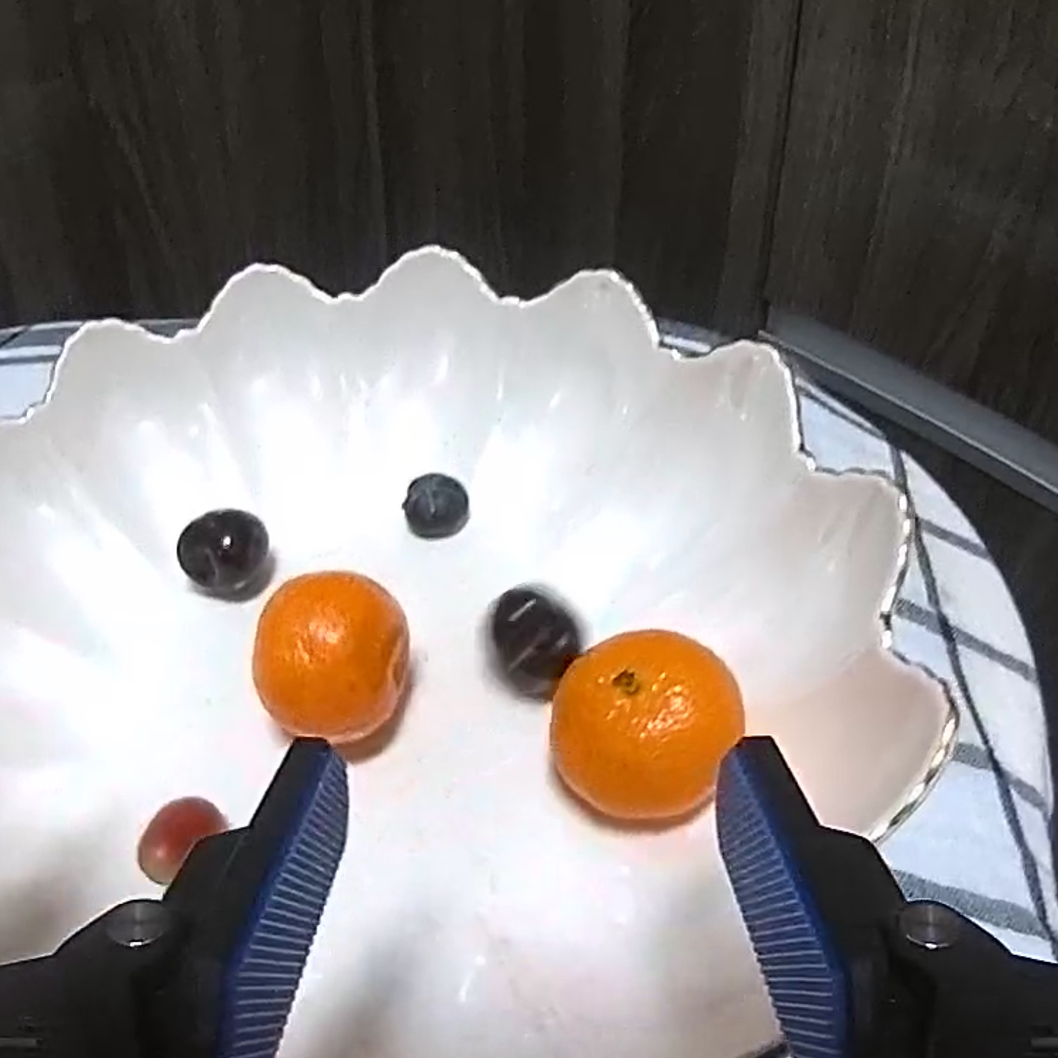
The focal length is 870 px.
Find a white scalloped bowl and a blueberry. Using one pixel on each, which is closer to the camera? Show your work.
White scalloped bowl: at (522, 966), depth ≈ 17.6 cm
Blueberry: at (224, 550), depth ≈ 24.9 cm
Compare the depths: 17.6 < 24.9
Answer: white scalloped bowl
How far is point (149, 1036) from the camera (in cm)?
6.3
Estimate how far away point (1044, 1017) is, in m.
0.061
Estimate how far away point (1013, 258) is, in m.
0.370
